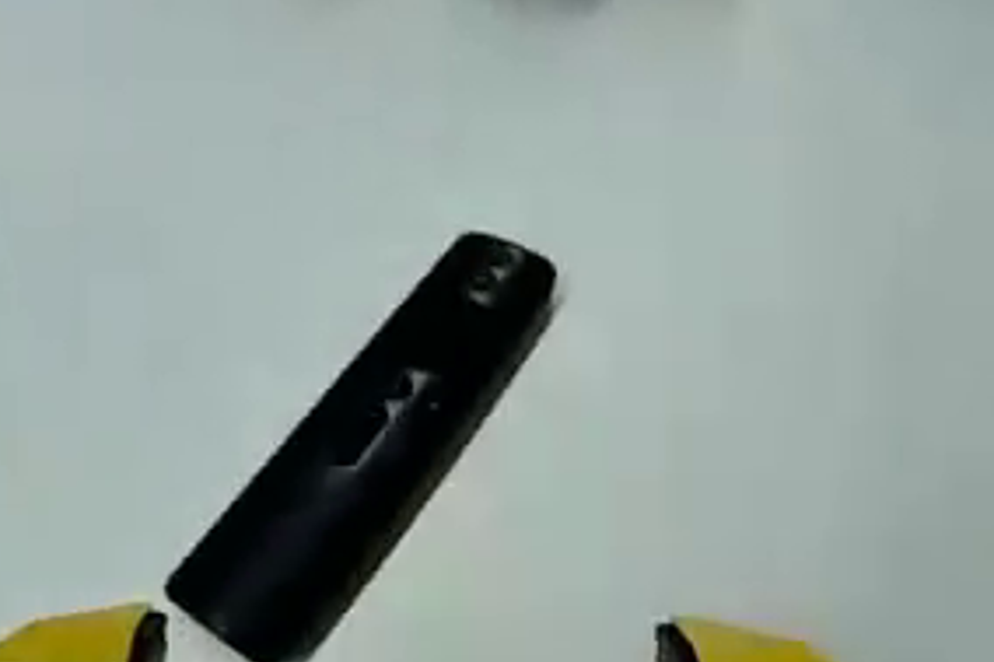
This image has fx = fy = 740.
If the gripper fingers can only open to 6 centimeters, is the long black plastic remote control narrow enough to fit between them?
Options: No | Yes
Yes
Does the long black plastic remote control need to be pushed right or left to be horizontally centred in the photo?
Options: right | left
right
